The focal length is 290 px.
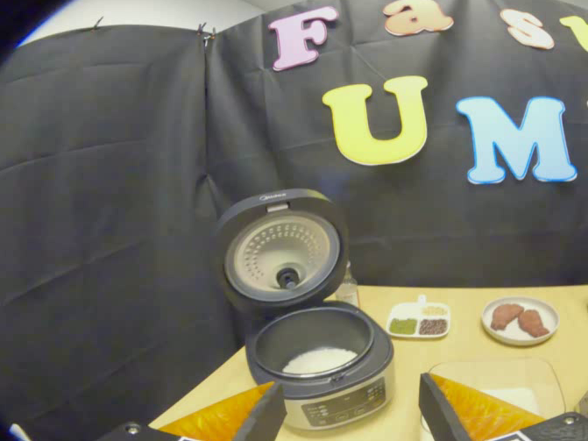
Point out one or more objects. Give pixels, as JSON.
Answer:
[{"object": "rice cooker", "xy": [323, 370]}]

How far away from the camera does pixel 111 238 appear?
0.83 metres

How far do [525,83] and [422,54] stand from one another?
1.179 ft

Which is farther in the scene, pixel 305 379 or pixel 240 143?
pixel 240 143

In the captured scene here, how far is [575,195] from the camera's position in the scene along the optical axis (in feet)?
1.81

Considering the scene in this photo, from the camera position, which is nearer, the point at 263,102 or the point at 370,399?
the point at 370,399

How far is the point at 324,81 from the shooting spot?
0.90m

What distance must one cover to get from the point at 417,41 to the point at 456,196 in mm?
641

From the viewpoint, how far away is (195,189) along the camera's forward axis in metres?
1.11

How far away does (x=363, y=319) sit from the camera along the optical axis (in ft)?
1.52

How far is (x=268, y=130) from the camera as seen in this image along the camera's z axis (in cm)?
102.3

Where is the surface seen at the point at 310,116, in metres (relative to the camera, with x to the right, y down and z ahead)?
(0.044, -0.425, 0.941)

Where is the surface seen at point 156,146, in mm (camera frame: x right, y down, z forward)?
(-560, -340, 992)

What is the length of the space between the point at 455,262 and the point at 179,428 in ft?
3.03

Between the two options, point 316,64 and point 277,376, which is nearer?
point 277,376

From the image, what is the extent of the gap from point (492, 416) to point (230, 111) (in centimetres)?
124.4

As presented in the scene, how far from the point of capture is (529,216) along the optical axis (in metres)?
0.65

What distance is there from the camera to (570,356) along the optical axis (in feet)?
0.98
